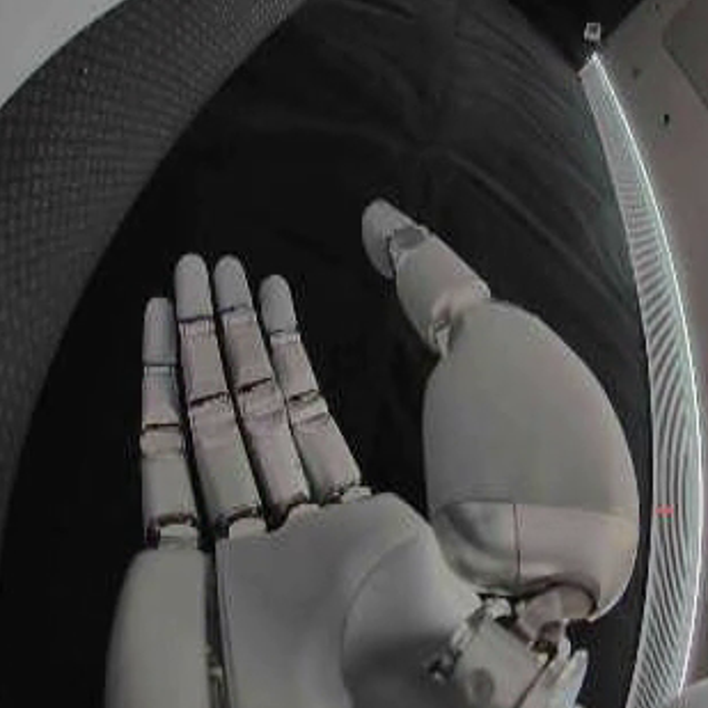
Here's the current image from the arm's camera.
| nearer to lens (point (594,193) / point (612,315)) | point (612,315) |
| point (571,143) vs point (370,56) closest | point (370,56) |
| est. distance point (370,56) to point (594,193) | 1236 mm |
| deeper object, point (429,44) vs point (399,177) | point (429,44) |
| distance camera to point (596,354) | 906 mm |
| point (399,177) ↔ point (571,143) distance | 1229 mm |
